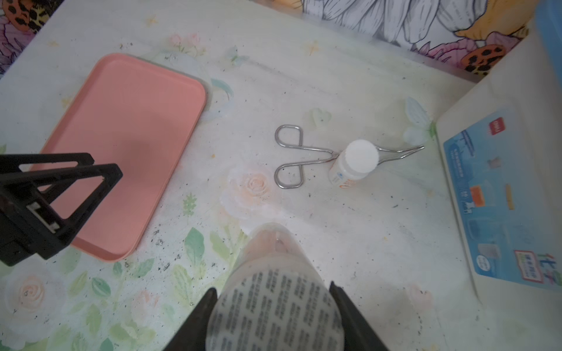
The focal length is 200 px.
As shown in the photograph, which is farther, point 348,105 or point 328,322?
point 348,105

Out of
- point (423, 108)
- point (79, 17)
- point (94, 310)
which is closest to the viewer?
point (94, 310)

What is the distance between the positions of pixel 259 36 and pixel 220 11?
10.3 cm

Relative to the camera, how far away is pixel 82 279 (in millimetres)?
294

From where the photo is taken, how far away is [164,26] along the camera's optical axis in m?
0.400

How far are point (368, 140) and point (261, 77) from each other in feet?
0.733

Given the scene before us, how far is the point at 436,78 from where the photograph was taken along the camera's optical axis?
36.3cm

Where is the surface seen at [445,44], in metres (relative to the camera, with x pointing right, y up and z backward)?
(0.321, 0.247, -0.372)

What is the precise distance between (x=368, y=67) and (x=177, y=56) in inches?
14.50

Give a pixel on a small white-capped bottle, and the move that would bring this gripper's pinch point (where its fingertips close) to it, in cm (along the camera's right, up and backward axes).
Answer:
(356, 163), offset (9.9, 7.3, -14.8)

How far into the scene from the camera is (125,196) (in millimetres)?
318

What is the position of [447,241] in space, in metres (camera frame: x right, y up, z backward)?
(0.261, -0.082, -0.298)

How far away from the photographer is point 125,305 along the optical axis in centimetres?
28.5

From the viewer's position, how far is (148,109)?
0.355 meters

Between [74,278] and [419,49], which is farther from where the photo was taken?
[419,49]

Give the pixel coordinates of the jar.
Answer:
[271,258]

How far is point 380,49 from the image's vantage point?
1.253 ft

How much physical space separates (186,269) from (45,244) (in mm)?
160

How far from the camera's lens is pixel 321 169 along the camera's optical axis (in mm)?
326

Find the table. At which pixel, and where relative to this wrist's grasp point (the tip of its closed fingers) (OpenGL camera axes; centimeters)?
[364, 243], offset (13.5, -3.5, -20.4)
